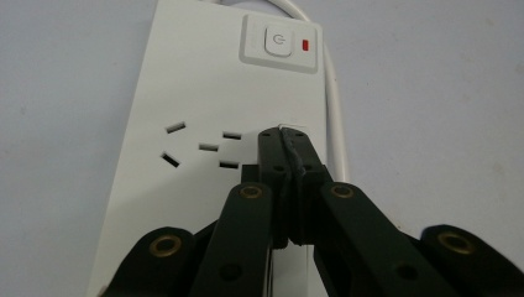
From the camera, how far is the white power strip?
120 mm from the camera.

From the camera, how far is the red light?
133 mm from the camera.

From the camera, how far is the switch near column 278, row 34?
131 mm from the camera.

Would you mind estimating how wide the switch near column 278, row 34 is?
Something like 13 mm.

